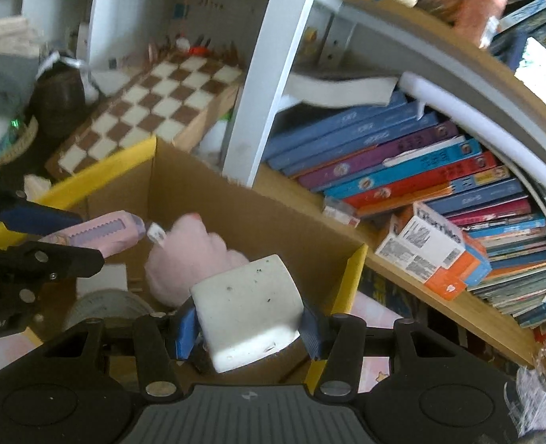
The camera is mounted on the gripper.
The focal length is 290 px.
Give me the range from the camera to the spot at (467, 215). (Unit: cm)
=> 34.7 cm
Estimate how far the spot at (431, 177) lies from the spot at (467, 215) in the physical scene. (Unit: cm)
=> 7.7 cm
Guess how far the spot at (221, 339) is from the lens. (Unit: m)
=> 0.113 m
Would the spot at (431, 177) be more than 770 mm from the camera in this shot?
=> no
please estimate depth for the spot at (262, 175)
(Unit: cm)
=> 42.8 cm
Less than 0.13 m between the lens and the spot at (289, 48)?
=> no
